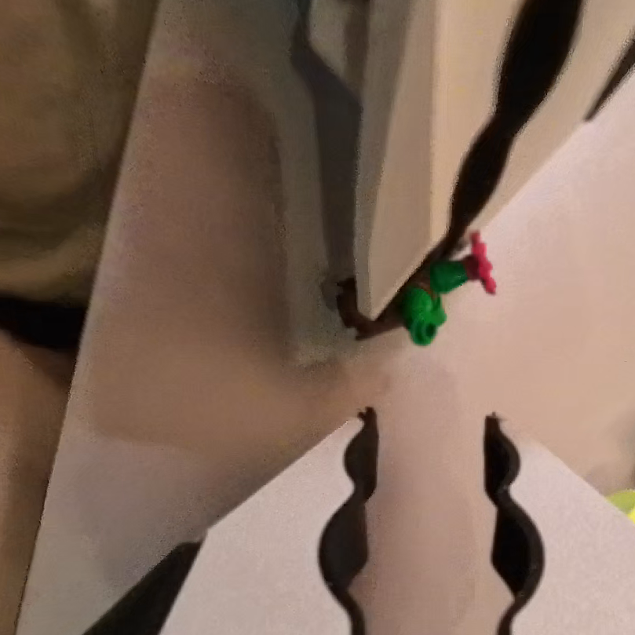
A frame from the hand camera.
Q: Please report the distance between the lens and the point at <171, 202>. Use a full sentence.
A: The z-distance from the camera to the point at <171, 202> is 190 mm.
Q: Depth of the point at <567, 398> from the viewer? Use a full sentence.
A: The estimated depth of the point at <567, 398> from the camera is 195 mm.
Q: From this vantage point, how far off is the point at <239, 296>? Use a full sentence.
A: By my estimate, the point at <239, 296> is 185 mm from the camera.
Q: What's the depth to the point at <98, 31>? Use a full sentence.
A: From the lens, the point at <98, 31> is about 288 mm away.
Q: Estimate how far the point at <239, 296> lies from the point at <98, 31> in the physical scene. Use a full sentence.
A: As the crow flies, the point at <98, 31> to the point at <239, 296> is 151 mm.
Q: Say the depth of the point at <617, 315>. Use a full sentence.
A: The depth at the point at <617, 315> is 209 mm.
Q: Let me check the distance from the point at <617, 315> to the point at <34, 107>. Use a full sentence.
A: Going straight from the point at <617, 315> to the point at <34, 107> covers 231 mm.
